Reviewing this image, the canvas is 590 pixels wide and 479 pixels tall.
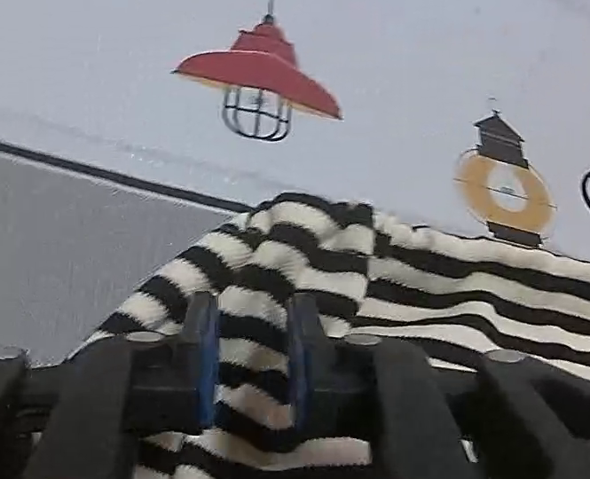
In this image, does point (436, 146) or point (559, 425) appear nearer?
point (559, 425)

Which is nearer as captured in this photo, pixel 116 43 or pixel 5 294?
pixel 5 294

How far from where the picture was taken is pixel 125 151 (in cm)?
25.0

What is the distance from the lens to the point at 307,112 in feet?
0.955

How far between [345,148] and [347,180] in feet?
0.056

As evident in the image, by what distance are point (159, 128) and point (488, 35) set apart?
0.218 meters

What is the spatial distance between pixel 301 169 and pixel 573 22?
0.271 m

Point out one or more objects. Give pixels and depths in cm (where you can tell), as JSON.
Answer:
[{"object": "striped garment", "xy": [583, 317], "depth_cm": 25.8}, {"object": "pale printed band", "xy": [114, 51]}]

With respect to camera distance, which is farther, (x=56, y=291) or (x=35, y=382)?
(x=56, y=291)

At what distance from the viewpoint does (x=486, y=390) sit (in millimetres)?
92

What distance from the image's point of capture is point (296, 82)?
29.7 centimetres

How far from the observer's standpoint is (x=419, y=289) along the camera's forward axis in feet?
0.775

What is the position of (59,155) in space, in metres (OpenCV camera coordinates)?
(-0.090, -0.031, 0.239)

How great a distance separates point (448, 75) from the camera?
0.338m

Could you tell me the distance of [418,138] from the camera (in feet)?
1.013

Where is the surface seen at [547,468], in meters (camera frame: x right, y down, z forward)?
(0.029, 0.027, 0.069)

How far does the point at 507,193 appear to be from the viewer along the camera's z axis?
0.313m

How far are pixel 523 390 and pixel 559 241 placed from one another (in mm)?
244
